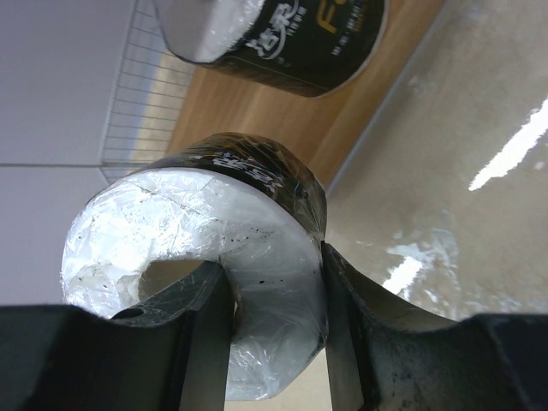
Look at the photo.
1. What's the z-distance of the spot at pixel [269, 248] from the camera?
about 112 mm
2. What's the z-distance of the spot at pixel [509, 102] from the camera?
about 187 mm
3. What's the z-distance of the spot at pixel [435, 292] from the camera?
about 223 mm
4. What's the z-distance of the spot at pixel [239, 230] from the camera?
about 111 mm
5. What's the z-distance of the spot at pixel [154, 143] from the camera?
about 382 mm
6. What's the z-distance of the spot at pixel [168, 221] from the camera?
about 112 mm
